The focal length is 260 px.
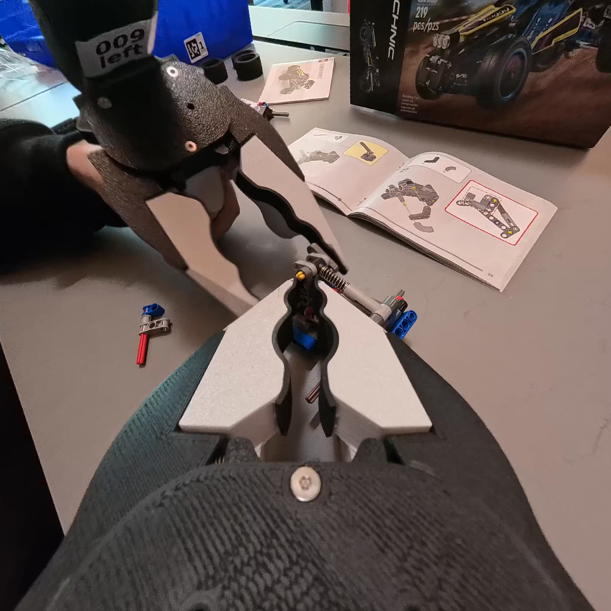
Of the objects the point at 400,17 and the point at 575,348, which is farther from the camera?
the point at 400,17

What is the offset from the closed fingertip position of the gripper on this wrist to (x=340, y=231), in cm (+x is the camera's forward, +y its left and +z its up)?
(7.6, -3.1, 5.2)

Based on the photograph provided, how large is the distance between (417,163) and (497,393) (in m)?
0.21

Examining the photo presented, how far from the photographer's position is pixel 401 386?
0.07m

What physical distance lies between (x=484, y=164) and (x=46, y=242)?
1.398 ft

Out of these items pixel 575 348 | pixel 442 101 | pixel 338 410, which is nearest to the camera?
pixel 338 410

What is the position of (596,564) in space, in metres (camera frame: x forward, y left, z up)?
(0.110, -0.125, -0.111)

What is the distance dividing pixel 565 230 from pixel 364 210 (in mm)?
153

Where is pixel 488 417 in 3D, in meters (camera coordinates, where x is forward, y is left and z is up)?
(0.142, -0.102, -0.062)

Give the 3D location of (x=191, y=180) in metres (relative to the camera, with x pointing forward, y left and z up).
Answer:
(0.160, 0.071, 0.078)

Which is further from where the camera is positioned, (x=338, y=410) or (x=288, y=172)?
(x=288, y=172)

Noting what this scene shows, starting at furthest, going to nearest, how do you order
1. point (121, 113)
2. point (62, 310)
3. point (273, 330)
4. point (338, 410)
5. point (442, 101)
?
point (442, 101), point (62, 310), point (121, 113), point (273, 330), point (338, 410)

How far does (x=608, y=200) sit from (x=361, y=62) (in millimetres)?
275

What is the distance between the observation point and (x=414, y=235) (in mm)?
206

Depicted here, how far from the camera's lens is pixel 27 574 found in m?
0.14

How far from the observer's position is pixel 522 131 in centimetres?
25.1

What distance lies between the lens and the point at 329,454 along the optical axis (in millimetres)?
143

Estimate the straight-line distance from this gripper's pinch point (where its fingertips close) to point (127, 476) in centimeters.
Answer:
11.7

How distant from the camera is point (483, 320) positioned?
171 millimetres

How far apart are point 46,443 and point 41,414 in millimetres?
23

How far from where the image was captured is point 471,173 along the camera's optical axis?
22.8 centimetres

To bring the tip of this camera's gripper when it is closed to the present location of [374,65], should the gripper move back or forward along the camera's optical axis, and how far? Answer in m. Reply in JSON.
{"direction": "forward", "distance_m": 0.131}

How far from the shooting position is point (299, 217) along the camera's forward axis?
0.16m

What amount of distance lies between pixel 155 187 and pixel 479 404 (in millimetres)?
216

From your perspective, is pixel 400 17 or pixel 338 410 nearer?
pixel 338 410

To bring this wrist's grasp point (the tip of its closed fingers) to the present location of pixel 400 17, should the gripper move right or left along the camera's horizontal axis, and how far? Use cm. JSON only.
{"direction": "right", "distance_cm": 8.9}

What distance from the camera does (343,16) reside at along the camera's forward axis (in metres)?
0.53
